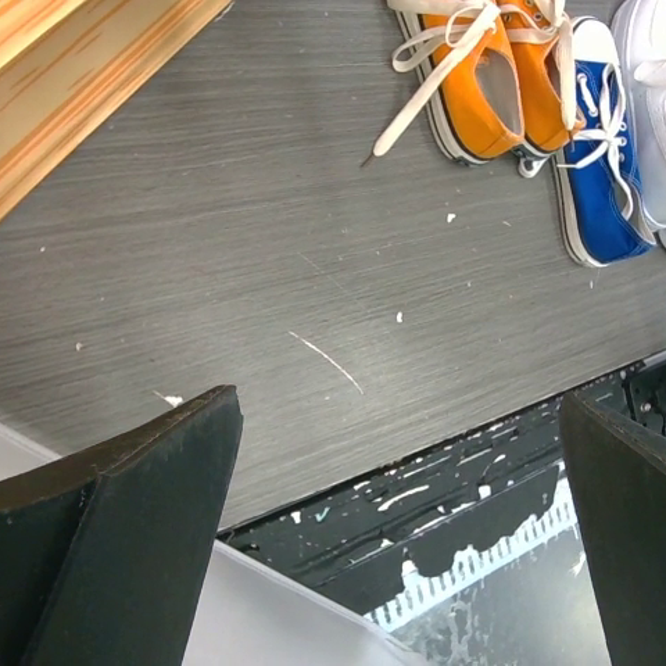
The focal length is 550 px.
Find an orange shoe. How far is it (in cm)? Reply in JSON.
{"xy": [537, 24], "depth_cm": 47.0}
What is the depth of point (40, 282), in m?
0.343
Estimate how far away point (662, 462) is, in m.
0.093
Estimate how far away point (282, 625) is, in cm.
39.1
